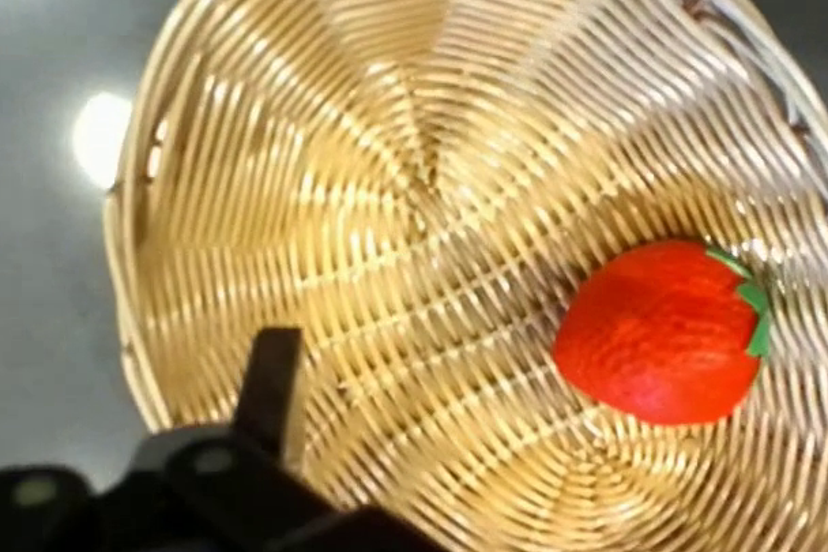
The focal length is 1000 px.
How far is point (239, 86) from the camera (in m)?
0.217
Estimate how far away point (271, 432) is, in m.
0.124
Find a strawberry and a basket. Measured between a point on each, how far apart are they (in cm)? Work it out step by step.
Strawberry: at (662, 333), depth: about 22.9 cm
Basket: at (394, 102), depth: about 25.0 cm
Difference across the image: about 8.3 cm
Depth difference = 25.0 - 22.9 = 2.1 cm
Distance = sqrt(difference across the image^2 + depth difference^2) = sqrt(8.3^2 + 2.1^2) = 8.6 cm
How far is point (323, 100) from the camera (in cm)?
24.5
